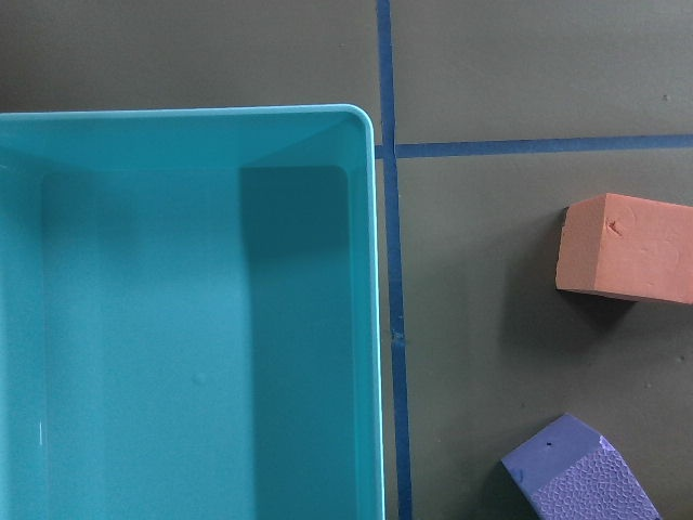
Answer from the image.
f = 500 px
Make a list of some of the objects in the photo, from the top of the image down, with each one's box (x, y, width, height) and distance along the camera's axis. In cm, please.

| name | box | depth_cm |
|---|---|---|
| turquoise plastic bin | [0, 105, 383, 415] | 36.3 |
| orange foam block | [555, 193, 138, 111] | 31.1 |
| purple foam block | [502, 415, 159, 105] | 31.0 |

